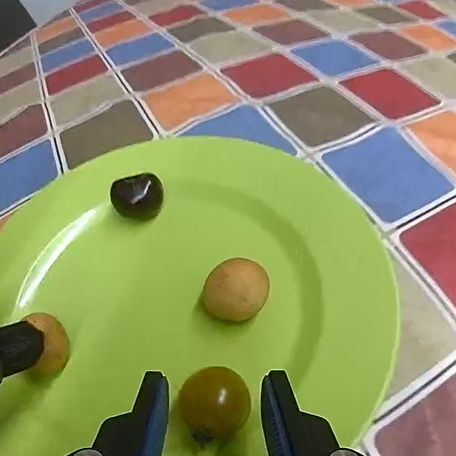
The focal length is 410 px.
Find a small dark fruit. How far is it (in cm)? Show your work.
Position in the image: (136, 195)
Endpoints: (110, 196), (163, 196)
Size in pixels = 163 - 110 = 53 px
Actual size: about 2.9 cm
Distance = focal length * actual size / size in pixels = 410 * 2.9 / 53 = 22.4 cm
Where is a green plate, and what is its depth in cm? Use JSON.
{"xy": [122, 284], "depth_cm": 20.4}
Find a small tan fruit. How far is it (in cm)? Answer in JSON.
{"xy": [56, 341], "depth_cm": 17.0}
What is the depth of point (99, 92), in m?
0.342
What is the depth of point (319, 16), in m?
0.401
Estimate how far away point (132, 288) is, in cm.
20.2
